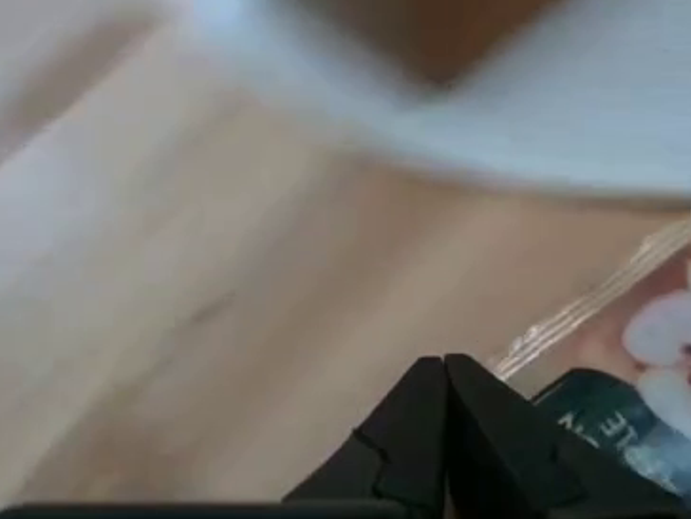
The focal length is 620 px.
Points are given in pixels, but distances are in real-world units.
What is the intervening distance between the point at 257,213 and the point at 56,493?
0.08 meters

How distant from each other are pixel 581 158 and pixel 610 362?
0.164 ft

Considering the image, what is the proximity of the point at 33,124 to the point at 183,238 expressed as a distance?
0.08m

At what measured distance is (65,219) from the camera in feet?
0.60

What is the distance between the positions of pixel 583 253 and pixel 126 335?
0.362ft

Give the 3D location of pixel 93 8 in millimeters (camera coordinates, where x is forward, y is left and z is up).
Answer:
(241, 94, 94)

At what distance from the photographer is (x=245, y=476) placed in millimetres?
127

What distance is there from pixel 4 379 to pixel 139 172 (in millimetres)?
67

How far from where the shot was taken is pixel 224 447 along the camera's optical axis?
13.2cm

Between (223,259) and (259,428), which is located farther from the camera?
(223,259)

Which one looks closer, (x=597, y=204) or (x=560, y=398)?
(x=560, y=398)

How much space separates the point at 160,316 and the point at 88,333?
1.9cm

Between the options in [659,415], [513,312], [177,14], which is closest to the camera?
[659,415]

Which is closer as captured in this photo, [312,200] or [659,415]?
[659,415]

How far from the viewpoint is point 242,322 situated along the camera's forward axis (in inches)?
5.82

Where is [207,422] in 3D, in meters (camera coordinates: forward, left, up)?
(0.136, 0.030, -0.036)

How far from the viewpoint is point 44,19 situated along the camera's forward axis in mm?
246

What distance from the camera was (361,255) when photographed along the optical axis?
0.15 metres

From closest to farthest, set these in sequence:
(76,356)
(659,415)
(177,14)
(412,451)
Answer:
1. (412,451)
2. (659,415)
3. (76,356)
4. (177,14)

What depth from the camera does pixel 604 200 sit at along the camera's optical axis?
0.441 feet

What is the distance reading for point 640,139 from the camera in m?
0.14

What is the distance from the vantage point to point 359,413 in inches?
5.02

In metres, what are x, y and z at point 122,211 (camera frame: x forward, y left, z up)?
(0.178, 0.062, 0.013)
